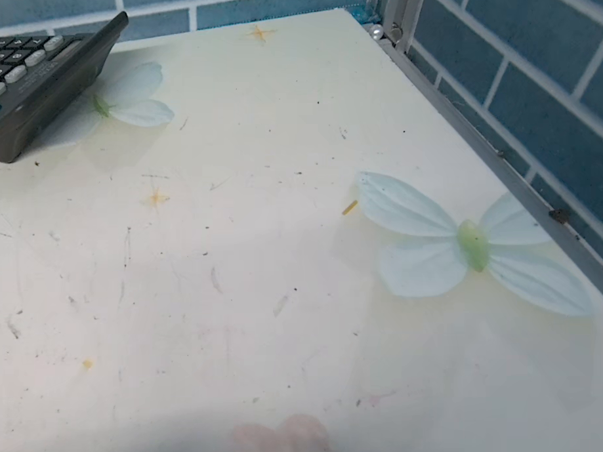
In camera coordinates, the black calculator near <5, 90> has a depth of 26.5cm.
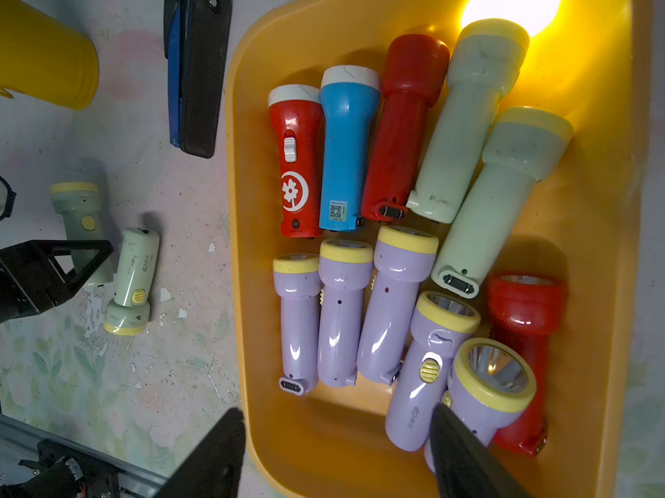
In camera coordinates, point <632, 33> has a depth of 14.2cm.
